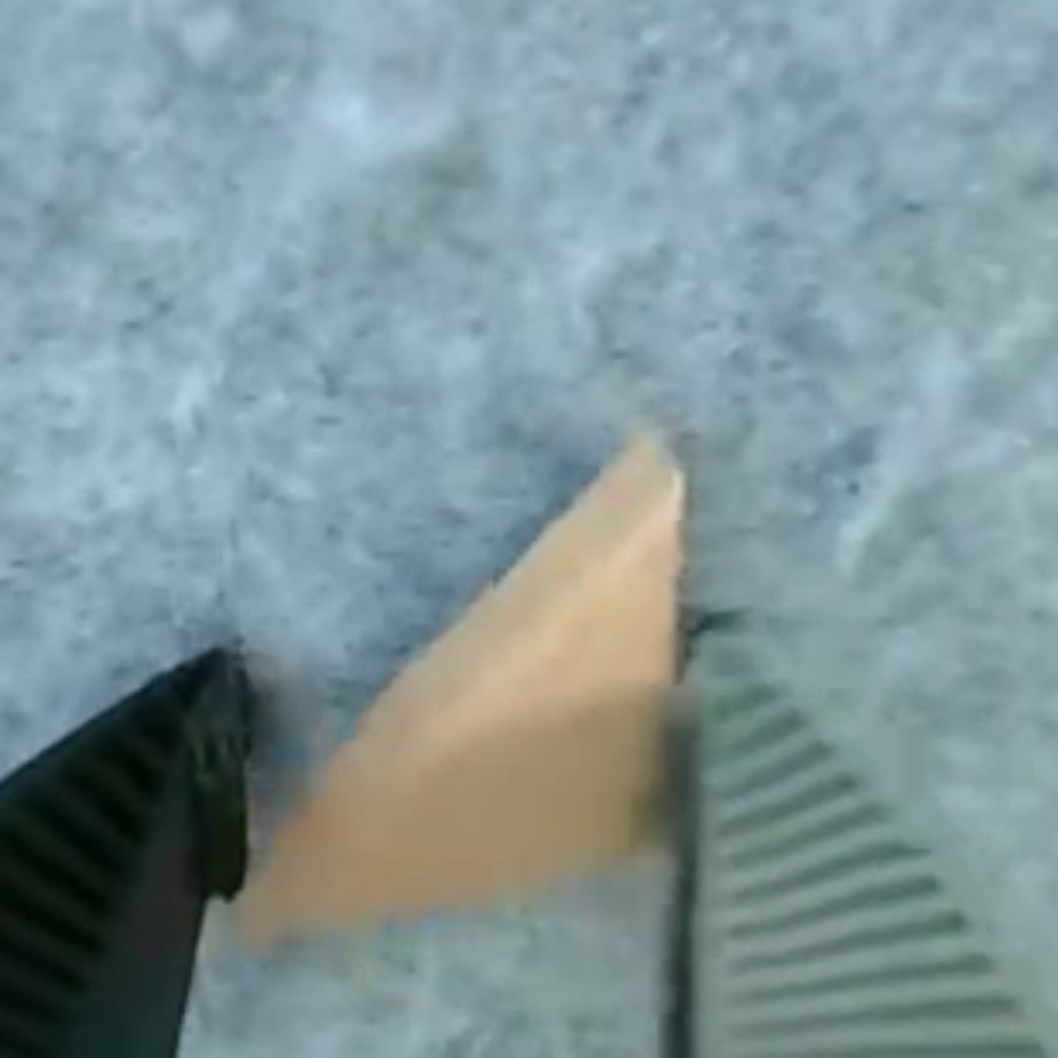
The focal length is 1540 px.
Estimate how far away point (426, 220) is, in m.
0.10
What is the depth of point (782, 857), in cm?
9.6
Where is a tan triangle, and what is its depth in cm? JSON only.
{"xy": [491, 724], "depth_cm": 11.1}
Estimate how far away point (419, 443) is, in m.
0.11
